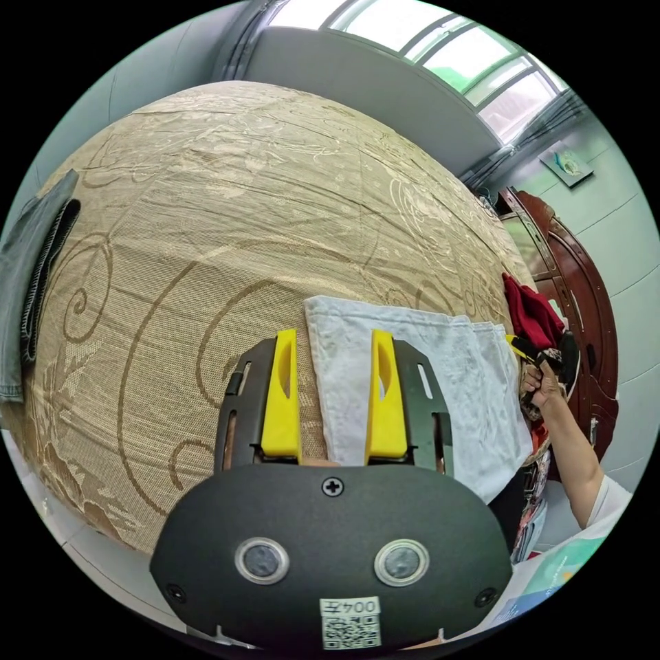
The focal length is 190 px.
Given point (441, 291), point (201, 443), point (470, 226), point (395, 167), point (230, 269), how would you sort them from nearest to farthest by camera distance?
point (201, 443) → point (230, 269) → point (441, 291) → point (395, 167) → point (470, 226)

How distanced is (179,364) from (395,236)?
14.84 inches

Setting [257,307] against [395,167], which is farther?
[395,167]

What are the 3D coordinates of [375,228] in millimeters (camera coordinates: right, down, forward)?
(77, -188, 304)

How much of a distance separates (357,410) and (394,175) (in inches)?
24.49

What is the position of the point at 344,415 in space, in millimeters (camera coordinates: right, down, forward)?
(13, 82, 188)

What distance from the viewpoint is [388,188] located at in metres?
0.38

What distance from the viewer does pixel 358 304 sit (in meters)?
0.23

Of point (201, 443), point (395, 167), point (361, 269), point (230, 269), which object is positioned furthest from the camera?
point (395, 167)

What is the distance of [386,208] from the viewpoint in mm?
342

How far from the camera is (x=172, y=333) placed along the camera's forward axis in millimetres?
144

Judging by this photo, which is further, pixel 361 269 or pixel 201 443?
pixel 361 269

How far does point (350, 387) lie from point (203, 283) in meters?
0.19

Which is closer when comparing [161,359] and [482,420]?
[161,359]

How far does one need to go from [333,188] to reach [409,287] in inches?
8.86

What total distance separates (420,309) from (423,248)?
16.4 cm

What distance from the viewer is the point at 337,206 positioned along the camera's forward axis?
0.28 meters

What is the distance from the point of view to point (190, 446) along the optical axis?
12.4 cm

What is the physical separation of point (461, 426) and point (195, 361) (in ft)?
1.24

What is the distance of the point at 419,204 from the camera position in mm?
430

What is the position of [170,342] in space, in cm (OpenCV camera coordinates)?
(-14.9, 0.6, 14.2)

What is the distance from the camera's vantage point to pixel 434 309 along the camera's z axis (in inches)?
12.07

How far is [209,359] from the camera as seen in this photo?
0.507 feet
